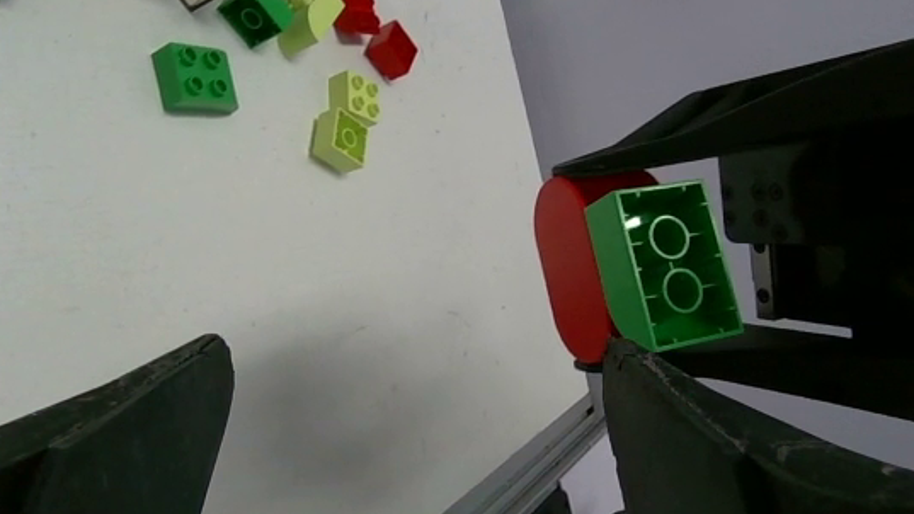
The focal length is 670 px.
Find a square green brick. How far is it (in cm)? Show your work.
Location: (354, 92)
Opposite edges: (329, 83), (379, 107)
Size in the image = sqrt((379 - 329)^2 + (107 - 83)^2) = 55 px
Real size: about 3.8 cm
Depth = focal length * real size / size in the image = 670 * 3.8 / 55 = 46.3 cm
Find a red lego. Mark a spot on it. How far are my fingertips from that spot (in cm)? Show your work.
Where the fingertips would meet: pixel (414, 352), depth: about 14.9 cm
Red lego: pixel (392, 50), depth: about 51.9 cm
Ahead = object depth - fingertip depth = 51.9 - 14.9 = 37.0 cm
Right of the fingertips: about -3.0 cm
Down from the fingertips: about -19.3 cm
Total distance = sqrt(ahead^2 + right^2 + down^2) = sqrt(37.0^2 + (-3.0)^2 + (-19.3)^2) = 41.8 cm
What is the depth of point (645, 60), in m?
0.729
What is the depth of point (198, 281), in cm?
36.8
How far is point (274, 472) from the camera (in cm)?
38.9
